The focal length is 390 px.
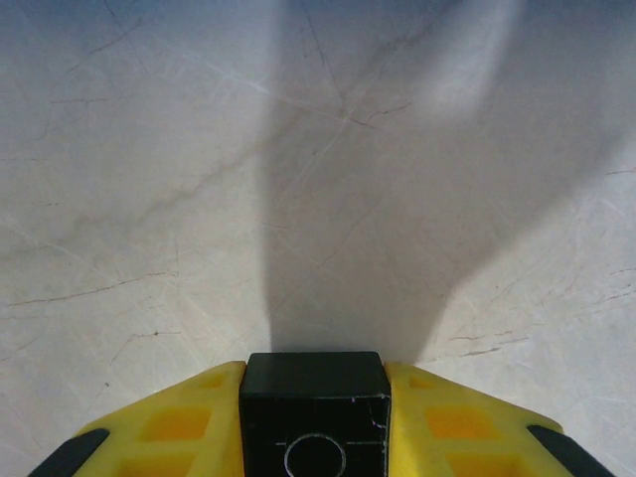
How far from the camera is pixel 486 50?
89mm

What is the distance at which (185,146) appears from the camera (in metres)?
0.093

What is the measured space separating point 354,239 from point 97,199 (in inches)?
2.52

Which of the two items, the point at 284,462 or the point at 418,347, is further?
the point at 418,347

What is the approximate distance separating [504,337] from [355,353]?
40 millimetres

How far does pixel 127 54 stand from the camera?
0.294 feet

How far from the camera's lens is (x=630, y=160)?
0.307 feet

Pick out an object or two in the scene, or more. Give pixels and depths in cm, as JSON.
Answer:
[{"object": "black lego", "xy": [314, 422], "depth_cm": 8.0}]

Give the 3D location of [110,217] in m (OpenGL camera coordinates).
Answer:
(-0.050, 0.006, -0.096)

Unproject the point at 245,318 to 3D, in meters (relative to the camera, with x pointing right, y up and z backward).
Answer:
(-0.017, -0.020, -0.101)

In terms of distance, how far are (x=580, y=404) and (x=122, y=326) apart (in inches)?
4.90

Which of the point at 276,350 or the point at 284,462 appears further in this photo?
the point at 276,350

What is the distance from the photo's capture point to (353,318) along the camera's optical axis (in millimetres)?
101

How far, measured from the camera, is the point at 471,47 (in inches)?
3.52

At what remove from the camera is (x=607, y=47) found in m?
0.089

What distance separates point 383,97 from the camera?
9.1 cm

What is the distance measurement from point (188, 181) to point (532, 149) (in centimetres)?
8.3

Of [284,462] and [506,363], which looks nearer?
[284,462]
